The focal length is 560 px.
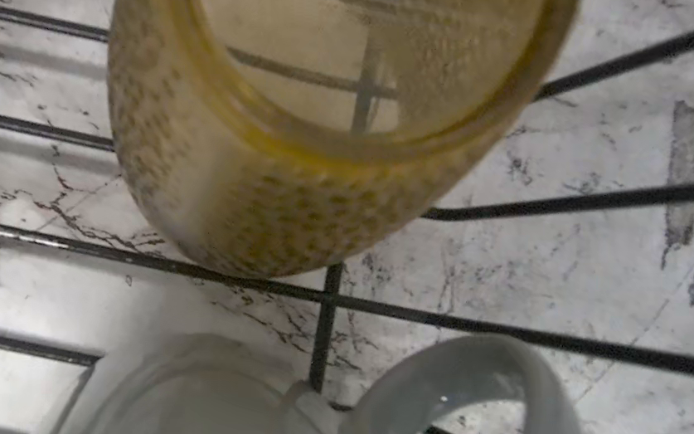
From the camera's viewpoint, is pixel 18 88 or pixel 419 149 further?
pixel 18 88

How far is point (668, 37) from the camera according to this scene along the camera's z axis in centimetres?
20.6

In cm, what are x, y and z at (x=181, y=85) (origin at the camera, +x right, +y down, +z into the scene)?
(-2.0, -1.5, 6.5)

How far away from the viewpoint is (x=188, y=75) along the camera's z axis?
0.209 feet

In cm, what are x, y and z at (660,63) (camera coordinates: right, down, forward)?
(8.8, -4.2, 20.5)

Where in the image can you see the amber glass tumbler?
(347, 45)

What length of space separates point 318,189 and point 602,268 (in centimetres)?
14.7

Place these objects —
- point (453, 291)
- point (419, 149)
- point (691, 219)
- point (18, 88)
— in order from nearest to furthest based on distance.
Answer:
point (419, 149) → point (18, 88) → point (453, 291) → point (691, 219)

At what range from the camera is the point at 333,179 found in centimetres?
6.8

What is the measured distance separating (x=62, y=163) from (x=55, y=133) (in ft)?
0.05

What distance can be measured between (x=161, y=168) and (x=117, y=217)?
0.269 feet

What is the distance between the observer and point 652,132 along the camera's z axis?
202mm

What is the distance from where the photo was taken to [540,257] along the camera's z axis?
189 mm

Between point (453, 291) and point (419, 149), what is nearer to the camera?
point (419, 149)

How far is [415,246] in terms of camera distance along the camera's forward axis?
0.583 feet

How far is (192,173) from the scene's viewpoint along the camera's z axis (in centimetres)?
7.5

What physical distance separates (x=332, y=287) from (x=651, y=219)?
0.321 feet

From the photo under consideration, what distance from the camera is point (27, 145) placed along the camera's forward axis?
5.75 inches
